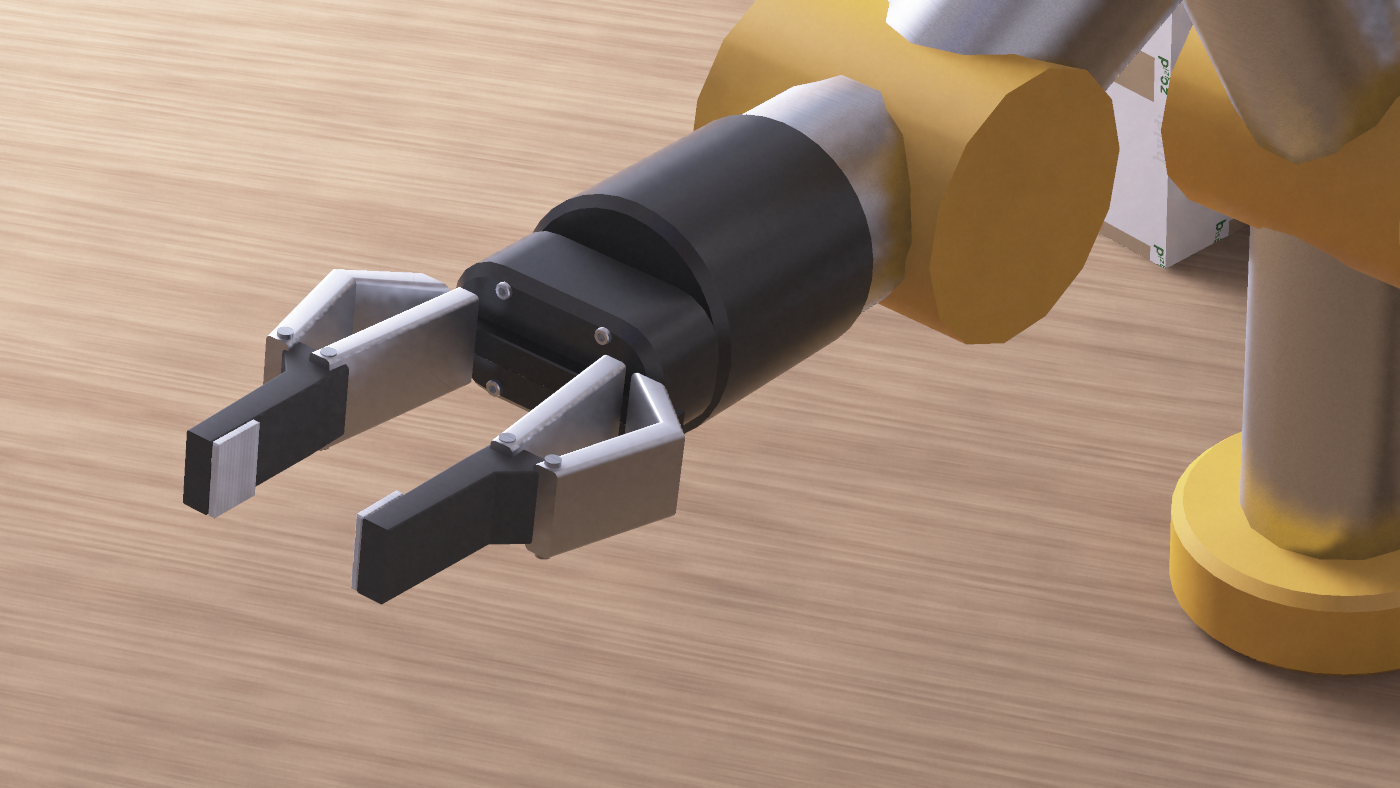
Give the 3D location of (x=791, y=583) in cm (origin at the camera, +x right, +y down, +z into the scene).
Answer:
(3.3, 6.8, 155.0)

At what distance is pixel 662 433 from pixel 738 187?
0.345ft

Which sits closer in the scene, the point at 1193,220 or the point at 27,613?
the point at 27,613

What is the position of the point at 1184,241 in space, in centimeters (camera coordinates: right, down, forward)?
(19.3, -6.1, 171.0)

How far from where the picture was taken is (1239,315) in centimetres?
168.1

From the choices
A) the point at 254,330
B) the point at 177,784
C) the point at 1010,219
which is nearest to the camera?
the point at 1010,219

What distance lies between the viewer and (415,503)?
108.6 centimetres

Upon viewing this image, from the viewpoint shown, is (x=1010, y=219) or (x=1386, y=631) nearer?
(x=1010, y=219)

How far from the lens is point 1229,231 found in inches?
67.99

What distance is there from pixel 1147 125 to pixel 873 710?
31.2 centimetres

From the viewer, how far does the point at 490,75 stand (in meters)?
1.858

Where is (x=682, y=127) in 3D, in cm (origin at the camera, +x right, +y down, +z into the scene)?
(-0.7, -11.3, 181.5)

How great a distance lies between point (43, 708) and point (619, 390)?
0.425 meters

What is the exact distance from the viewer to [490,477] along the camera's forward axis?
1.102 m

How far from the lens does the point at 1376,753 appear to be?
4.783 feet

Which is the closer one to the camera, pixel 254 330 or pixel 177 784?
pixel 177 784

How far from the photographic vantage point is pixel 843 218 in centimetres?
122.2

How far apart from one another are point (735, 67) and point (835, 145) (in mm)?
68

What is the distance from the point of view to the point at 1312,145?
138.4 centimetres

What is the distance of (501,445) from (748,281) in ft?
0.362

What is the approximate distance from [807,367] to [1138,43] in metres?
0.398

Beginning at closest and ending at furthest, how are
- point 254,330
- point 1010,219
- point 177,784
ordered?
1. point 1010,219
2. point 177,784
3. point 254,330

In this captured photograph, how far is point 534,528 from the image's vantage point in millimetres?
1114
